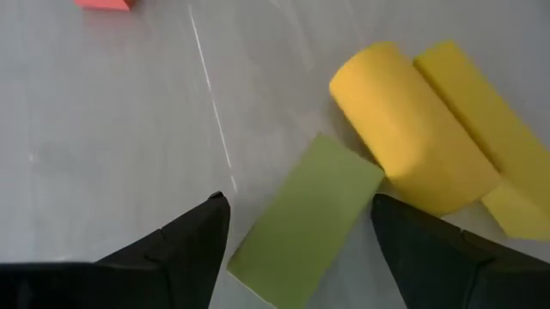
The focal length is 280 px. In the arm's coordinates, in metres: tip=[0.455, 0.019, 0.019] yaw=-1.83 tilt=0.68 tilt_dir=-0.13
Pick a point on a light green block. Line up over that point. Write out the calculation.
Light green block: at (306, 225)
Where the gripper would land: (303, 205)
Error right in the image: about 0.001 m
Error up in the image: about -0.009 m
Image right, in the arm's axes = (cos(yaw), sin(yaw)) = (cos(-1.83), sin(-1.83)) = (-0.256, -0.967)
Image up, in the arm's axes = (-sin(yaw), cos(yaw)) = (0.967, -0.256)
Move = error right * image right + error up * image up = 0.001 * (-0.256, -0.967) + (-0.009) * (0.967, -0.256) = (-0.009, 0.001) m
Target = tip + move = (0.455, 0.019) + (-0.009, 0.001) = (0.446, 0.020) m
Distance to move = sqrt((-0.009)^2 + 0.001^2) = 0.009 m
Lined up already (within 0.02 m)? 0.009 < 0.02, so yes
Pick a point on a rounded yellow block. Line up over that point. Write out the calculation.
Rounded yellow block: at (411, 163)
Where the gripper would land: (303, 205)
Error right in the image: about 0.036 m
Error up in the image: about 0.009 m
Image right, in the arm's axes = (cos(yaw), sin(yaw)) = (cos(-1.83), sin(-1.83)) = (-0.256, -0.967)
Image up, in the arm's axes = (-sin(yaw), cos(yaw)) = (0.967, -0.256)
Move = error right * image right + error up * image up = 0.036 * (-0.256, -0.967) + 0.009 * (0.967, -0.256) = (-0.001, -0.037) m
Target = tip + move = (0.455, 0.019) + (-0.001, -0.037) = (0.454, -0.018) m
Distance to move = sqrt((-0.001)^2 + (-0.037)^2) = 0.037 m
Lined up already (within 0.02 m)? 0.037 >= 0.02, so no
